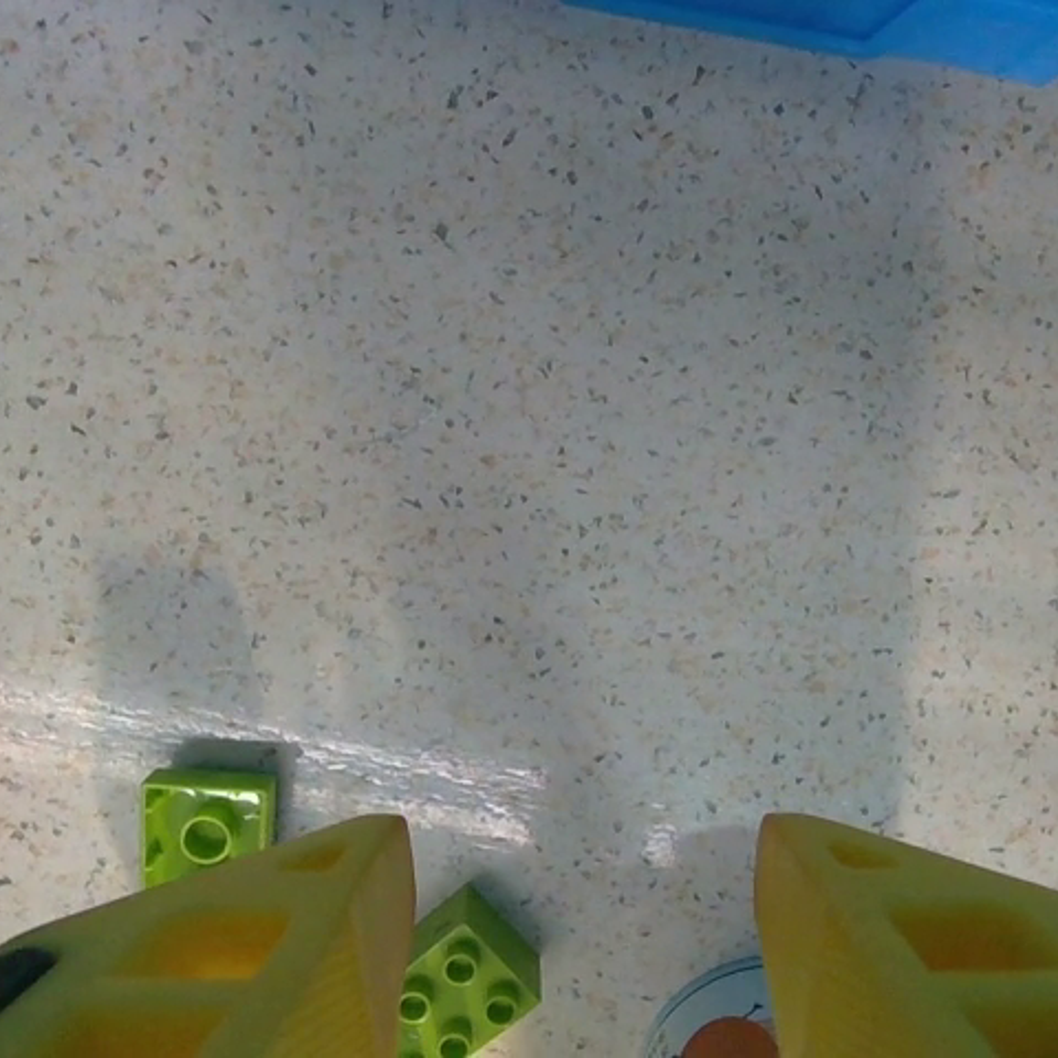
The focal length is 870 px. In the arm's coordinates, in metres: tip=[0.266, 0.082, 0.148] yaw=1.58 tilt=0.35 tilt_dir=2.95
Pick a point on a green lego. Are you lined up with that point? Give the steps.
Green lego: pixel (203, 816)
Where the gripper would land: (544, 609)
Gap right in the image: about -0.086 m
Gap up in the image: about -0.048 m
Image right, in the arm's axes = (cos(yaw), sin(yaw)) = (cos(1.58), sin(1.58)) = (-0.009, 1.000)
Image up, in the arm's axes = (-sin(yaw), cos(yaw)) = (-1.000, -0.009)
Move = gap right * image right + gap up * image up = -0.086 * (-0.009, 1.000) + (-0.048) * (-1.000, -0.009) = (0.049, -0.086) m
Goal = tip + move = (0.266, 0.082) + (0.049, -0.086) = (0.315, -0.004) m
Distance to move = sqrt(0.049^2 + (-0.086)^2) = 0.099 m
Lined up (within 0.02 m)? 0.099 >= 0.02, so no
